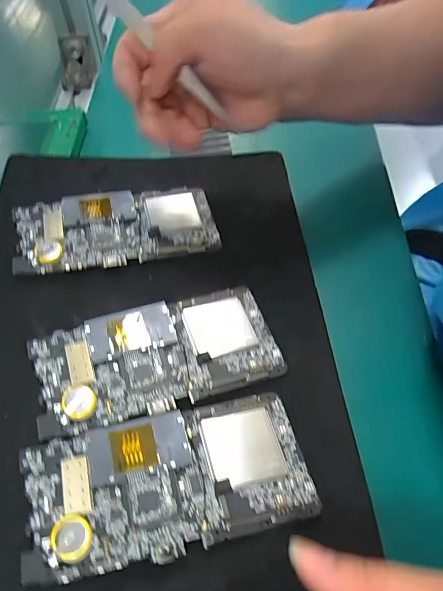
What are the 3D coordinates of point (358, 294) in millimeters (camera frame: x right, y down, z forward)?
(111, 4, 339)

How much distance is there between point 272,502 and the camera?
196mm

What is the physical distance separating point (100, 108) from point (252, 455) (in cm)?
42.1

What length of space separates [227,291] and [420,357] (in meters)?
0.158

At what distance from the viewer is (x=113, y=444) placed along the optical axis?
8.13 inches

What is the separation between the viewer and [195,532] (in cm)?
18.4

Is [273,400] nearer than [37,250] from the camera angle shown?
Yes

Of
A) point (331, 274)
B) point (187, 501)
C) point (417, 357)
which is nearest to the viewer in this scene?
point (187, 501)

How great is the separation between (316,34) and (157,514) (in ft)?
0.966

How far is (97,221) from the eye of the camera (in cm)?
30.8

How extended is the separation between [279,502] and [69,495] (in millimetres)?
113

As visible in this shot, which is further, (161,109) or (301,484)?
(161,109)

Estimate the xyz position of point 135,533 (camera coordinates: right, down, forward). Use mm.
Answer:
(-45, 124, 180)

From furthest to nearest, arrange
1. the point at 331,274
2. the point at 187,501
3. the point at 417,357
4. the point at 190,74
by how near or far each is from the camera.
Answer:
the point at 331,274 > the point at 417,357 > the point at 190,74 > the point at 187,501

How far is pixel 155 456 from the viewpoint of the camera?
0.203 m

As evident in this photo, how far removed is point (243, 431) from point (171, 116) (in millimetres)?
216

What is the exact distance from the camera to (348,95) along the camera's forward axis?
0.985 feet

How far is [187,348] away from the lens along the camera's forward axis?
0.824 feet

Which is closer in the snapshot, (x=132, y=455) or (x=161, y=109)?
(x=132, y=455)

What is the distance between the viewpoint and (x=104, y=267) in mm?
287

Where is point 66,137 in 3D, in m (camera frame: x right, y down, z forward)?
(-0.155, -0.151, 0.397)

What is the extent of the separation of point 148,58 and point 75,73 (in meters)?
0.259

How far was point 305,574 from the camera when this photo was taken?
0.481ft
